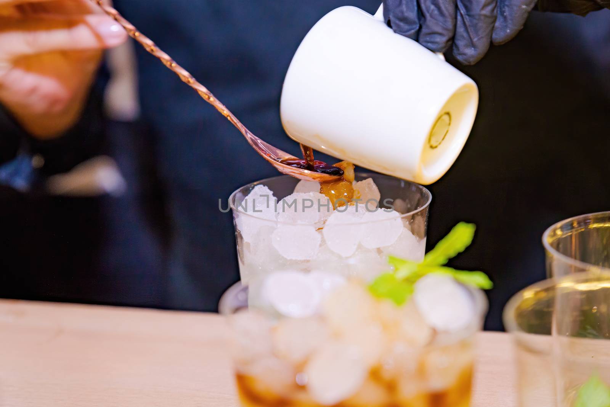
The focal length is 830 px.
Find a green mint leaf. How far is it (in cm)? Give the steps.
Position in the image: (463, 276)
Edge pixels: (422, 266), (493, 283)
Span in the image = sqrt((493 - 422)**2 + (283 - 266)**2) = 73 px
True span ~ 2.5 cm
Depth = focal length * true span / span in the image = 830 * 2.5 / 73 = 28.4 cm
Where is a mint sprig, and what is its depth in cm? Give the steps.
Position in the image: (429, 265)
Edge pixels: (370, 291), (471, 242)
Span in the image = sqrt((471 - 370)**2 + (291 - 242)**2) = 112 px
True span ~ 4.0 cm
Depth = focal length * true span / span in the image = 830 * 4.0 / 112 = 29.6 cm
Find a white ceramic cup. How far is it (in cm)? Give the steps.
Position in the image: (377, 97)
Edge pixels: (294, 57), (465, 141)
Span in the image = sqrt((465 - 294)**2 + (141 - 57)**2) = 191 px
True span ~ 8.0 cm
Depth = focal length * true span / span in the image = 830 * 8.0 / 191 = 34.8 cm
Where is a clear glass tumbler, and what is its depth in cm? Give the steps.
Position in the image: (325, 231)
Edge pixels: (238, 244), (427, 217)
Span in the image = sqrt((427 - 238)**2 + (244 - 217)**2) = 191 px
True span ~ 8.5 cm
Depth = focal length * true span / span in the image = 830 * 8.5 / 191 = 36.9 cm
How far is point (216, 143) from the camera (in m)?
0.523
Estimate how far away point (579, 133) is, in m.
0.483
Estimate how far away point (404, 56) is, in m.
0.347
